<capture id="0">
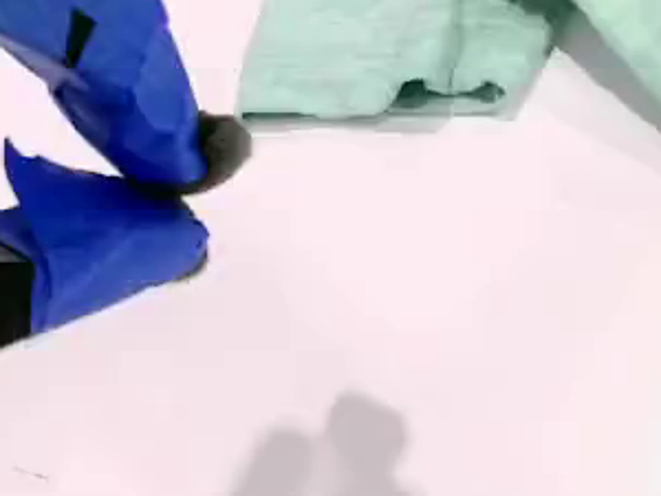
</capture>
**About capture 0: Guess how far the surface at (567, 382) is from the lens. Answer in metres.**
Roughly 0.175 meters.

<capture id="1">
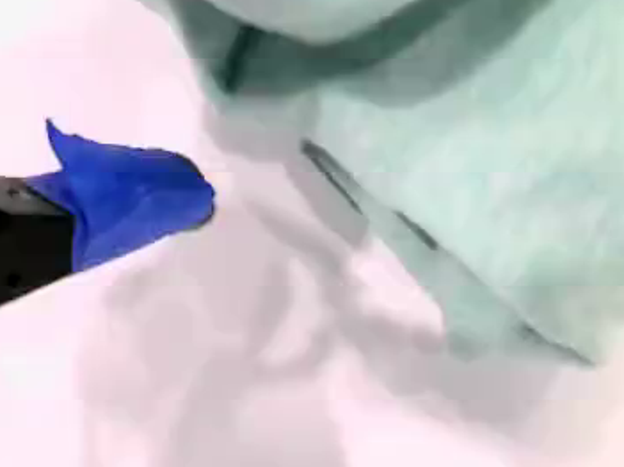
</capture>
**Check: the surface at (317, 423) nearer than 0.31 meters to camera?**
Yes

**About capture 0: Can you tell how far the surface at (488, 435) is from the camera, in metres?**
It's 0.178 meters away.

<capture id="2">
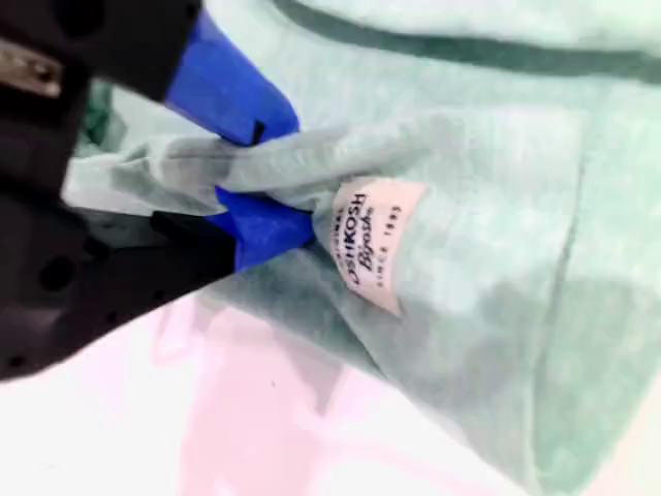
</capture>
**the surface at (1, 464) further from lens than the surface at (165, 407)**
Yes

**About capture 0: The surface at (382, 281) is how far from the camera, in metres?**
0.202 meters, roughly.

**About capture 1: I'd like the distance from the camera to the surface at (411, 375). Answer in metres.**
The surface at (411, 375) sits about 0.149 meters away.

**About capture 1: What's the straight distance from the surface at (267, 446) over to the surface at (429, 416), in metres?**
Roughly 0.040 meters in a straight line.

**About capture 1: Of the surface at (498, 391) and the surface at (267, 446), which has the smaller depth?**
Pretty sure it's the surface at (498, 391).

